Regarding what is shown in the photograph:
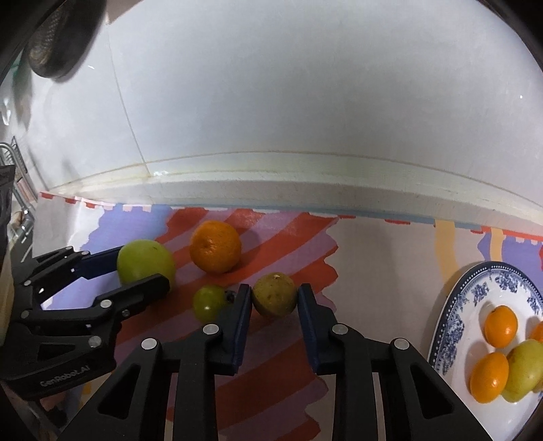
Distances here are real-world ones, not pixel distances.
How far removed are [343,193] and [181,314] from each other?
161 mm

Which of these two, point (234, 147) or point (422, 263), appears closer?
point (422, 263)

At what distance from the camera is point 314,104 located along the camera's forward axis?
0.434 feet

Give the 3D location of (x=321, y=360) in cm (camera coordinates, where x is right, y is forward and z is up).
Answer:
(1.7, 6.4, -4.5)

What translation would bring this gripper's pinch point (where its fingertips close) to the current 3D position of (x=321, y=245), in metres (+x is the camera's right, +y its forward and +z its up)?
(0.038, 0.040, 0.027)

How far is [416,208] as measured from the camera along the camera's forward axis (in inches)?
6.12

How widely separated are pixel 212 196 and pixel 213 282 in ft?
0.289

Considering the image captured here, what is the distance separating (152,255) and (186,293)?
4.2 centimetres

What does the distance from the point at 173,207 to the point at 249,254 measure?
11.5 cm

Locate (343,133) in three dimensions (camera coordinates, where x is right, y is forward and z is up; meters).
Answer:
(0.054, 0.144, 0.078)

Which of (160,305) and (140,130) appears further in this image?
(140,130)

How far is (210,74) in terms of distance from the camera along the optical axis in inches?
4.87

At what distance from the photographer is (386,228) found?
164mm

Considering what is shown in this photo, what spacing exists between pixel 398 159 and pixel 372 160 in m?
0.024

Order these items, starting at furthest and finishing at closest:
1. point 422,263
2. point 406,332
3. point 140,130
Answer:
point 140,130 → point 422,263 → point 406,332

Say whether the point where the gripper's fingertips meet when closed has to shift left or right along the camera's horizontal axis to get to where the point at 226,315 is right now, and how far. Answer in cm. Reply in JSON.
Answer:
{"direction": "left", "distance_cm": 2.3}

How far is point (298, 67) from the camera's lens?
0.369ft

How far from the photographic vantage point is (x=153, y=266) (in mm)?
126

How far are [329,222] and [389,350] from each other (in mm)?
128

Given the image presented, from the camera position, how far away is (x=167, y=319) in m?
0.135

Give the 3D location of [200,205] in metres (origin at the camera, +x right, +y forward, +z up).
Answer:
(-0.078, 0.210, 0.030)

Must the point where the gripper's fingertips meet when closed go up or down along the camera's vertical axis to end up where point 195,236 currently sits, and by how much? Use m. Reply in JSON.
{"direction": "up", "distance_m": 0.034}

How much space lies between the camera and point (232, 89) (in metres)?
0.133

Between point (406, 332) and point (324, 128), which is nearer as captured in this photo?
point (406, 332)

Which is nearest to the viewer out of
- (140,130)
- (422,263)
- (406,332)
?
(406,332)

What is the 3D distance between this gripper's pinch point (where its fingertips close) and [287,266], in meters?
0.035

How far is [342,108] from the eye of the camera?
129 mm
